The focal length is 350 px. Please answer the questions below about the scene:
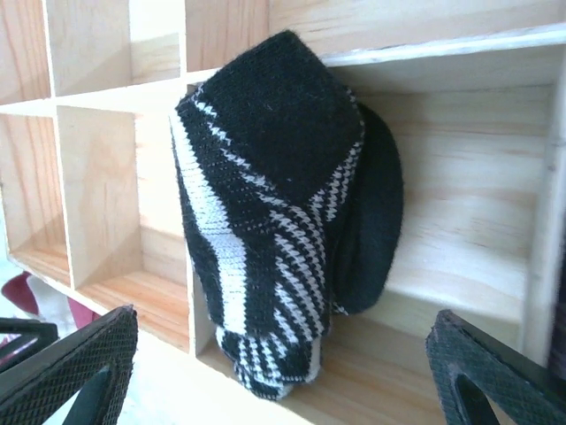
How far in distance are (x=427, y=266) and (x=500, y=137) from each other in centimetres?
4.9

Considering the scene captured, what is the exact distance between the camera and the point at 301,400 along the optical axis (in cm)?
11.9

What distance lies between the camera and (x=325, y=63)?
9.0 centimetres

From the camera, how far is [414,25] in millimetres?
119

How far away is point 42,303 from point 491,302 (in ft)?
1.248

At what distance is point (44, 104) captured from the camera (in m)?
0.196

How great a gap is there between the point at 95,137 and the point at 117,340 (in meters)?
0.156

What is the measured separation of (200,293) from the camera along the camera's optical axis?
0.138m

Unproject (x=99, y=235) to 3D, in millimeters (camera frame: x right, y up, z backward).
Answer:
(-111, -15, -212)

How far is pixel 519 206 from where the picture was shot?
107 millimetres

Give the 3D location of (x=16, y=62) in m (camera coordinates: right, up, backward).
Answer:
(-0.195, 0.109, -0.254)

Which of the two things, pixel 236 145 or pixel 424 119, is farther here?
pixel 424 119

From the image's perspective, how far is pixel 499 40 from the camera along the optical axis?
0.225 feet

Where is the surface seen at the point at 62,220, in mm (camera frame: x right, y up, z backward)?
(-184, -8, -291)

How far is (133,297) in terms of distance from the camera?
0.195 m

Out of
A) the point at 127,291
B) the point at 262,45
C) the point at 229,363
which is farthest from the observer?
the point at 127,291

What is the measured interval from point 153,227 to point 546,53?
0.691 feet

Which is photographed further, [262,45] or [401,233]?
[401,233]

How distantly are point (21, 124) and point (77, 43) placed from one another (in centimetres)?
11.3

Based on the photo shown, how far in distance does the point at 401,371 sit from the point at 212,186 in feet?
0.336

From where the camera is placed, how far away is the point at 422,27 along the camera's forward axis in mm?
118

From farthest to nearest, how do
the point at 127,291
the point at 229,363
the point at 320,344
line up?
the point at 127,291
the point at 229,363
the point at 320,344
